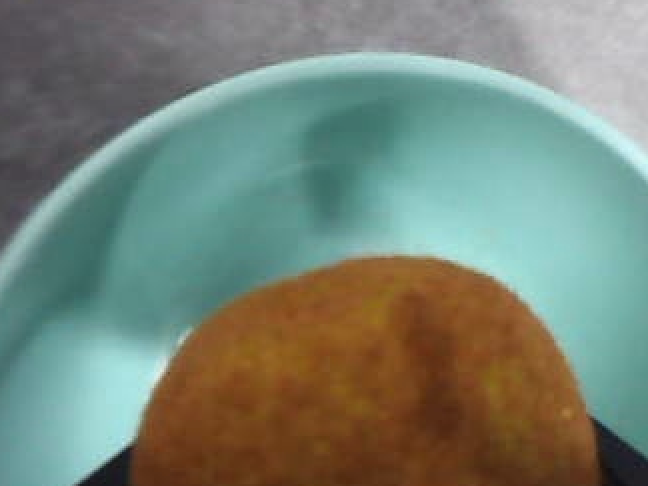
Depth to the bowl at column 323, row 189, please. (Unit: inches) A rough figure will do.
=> Close to 7 inches.
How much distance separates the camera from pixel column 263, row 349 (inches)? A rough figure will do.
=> It's roughly 4 inches from the lens.
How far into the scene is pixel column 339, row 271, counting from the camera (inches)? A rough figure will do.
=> Roughly 4 inches.
